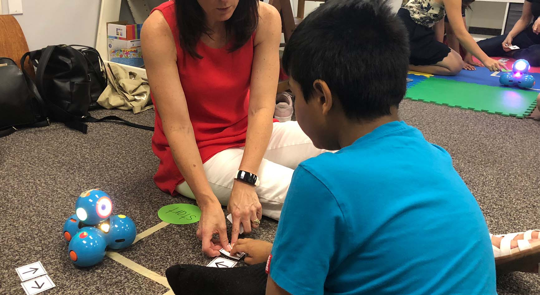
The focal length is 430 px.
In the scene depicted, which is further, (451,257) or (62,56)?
(62,56)

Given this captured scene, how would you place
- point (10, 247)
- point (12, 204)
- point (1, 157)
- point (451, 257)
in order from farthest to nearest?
point (1, 157), point (12, 204), point (10, 247), point (451, 257)

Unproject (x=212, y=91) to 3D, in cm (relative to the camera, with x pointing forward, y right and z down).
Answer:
(120, -16, -16)

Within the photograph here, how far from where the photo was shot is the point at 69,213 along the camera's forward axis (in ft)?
3.91

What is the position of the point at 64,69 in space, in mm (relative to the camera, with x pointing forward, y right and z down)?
(1920, -911, -347)

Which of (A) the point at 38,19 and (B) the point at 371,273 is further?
(A) the point at 38,19

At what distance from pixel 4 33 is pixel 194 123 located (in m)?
1.35

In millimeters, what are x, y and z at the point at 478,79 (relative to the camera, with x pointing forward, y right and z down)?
(2949, 1419, -461)

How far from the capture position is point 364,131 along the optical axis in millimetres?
619

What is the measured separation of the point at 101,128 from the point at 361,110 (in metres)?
1.52

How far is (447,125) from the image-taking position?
2.01 meters

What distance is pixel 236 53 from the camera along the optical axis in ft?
3.94

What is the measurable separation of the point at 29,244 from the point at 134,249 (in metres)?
0.26

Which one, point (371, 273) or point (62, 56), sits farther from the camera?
point (62, 56)

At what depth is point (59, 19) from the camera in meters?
2.26

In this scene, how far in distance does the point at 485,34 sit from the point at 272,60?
4102 mm

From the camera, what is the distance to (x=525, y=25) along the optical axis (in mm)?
3496

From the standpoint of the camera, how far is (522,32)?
3.54 m

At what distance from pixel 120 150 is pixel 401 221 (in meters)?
1.35

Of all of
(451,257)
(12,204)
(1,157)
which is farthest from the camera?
(1,157)

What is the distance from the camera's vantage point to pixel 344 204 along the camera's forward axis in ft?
1.67

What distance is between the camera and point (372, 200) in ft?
1.68

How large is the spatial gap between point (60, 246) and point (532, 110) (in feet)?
7.39
